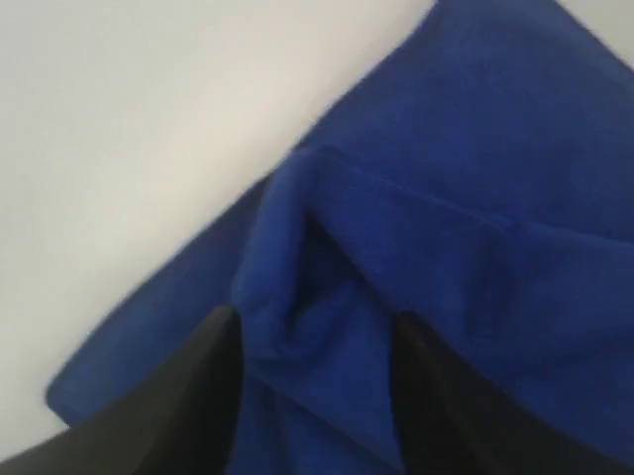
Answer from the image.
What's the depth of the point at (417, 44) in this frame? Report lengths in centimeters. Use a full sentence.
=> From where the picture was taken, the point at (417, 44) is about 22.1 centimeters away.
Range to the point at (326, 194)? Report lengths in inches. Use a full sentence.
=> The range from the camera to the point at (326, 194) is 7.7 inches.
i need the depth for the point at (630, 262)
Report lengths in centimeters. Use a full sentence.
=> The point at (630, 262) is at a depth of 18.8 centimeters.
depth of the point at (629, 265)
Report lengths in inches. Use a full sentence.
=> The point at (629, 265) is at a depth of 7.4 inches.
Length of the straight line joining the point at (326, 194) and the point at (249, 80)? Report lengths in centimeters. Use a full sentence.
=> Going straight from the point at (326, 194) to the point at (249, 80) covers 7.7 centimeters.
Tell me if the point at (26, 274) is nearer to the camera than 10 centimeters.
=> No
